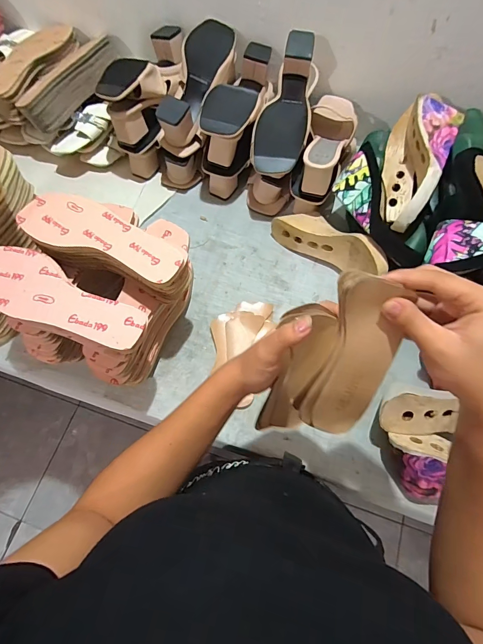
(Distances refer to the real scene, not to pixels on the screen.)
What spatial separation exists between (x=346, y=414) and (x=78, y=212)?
0.432 meters

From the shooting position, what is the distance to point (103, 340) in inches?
16.17

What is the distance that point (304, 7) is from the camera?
66.8cm

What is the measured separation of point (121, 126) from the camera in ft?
2.097

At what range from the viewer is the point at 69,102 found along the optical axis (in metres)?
0.699

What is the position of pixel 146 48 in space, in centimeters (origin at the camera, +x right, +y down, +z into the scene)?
(-20.6, -59.3, 75.6)

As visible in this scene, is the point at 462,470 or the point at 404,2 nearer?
the point at 462,470

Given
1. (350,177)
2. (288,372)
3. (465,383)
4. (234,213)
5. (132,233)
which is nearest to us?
(465,383)

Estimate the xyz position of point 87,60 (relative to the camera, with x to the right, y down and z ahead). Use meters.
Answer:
(-0.318, -0.540, 0.719)

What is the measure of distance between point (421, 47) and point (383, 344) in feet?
1.999

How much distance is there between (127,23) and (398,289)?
85.9cm

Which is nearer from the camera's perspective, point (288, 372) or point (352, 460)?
point (288, 372)

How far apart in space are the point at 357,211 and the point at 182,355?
1.273ft

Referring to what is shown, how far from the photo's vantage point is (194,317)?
2.048 ft

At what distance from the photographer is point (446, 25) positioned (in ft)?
1.836

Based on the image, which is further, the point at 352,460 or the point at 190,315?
the point at 190,315

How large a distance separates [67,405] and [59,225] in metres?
1.031

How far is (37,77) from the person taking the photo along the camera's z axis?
69.0 centimetres

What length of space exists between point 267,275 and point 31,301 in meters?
0.392

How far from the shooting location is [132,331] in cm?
41.9

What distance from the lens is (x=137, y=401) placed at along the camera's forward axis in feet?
1.868

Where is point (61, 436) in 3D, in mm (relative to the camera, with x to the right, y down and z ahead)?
(-667, 422, 1287)

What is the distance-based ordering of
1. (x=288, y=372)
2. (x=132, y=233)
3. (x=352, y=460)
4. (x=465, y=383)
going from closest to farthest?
(x=465, y=383) → (x=288, y=372) → (x=132, y=233) → (x=352, y=460)
